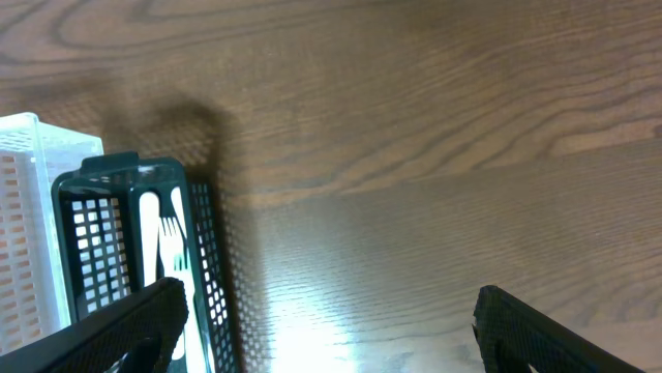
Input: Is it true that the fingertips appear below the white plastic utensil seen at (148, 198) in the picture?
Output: Yes.
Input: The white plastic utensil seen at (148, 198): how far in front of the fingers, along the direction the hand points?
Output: Moving straight along its axis, the tool tip reaches the level of the white plastic utensil seen at (148, 198) after 0.263 m.
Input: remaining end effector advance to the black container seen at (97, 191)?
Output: Projected onto the approach axis, the distance from the fingertips to the black container comes to 0.233 m.
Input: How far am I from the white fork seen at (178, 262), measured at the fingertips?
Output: Straight-line range from the fingertips to the white fork seen at (178, 262): 0.326 m.
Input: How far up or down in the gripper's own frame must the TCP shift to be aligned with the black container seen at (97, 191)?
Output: In gripper coordinates, the vertical correction needed to align with the black container seen at (97, 191) is 0.076 m down.
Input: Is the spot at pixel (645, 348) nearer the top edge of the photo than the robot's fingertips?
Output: No.
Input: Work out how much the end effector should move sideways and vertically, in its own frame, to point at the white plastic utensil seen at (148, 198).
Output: The in-plane displacement from the gripper axis to the white plastic utensil seen at (148, 198) amounts to 0.204 m to the left and 0.099 m down.
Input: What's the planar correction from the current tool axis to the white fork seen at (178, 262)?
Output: The alignment correction needed for the white fork seen at (178, 262) in the end effector's frame is 0.167 m to the left and 0.161 m down.
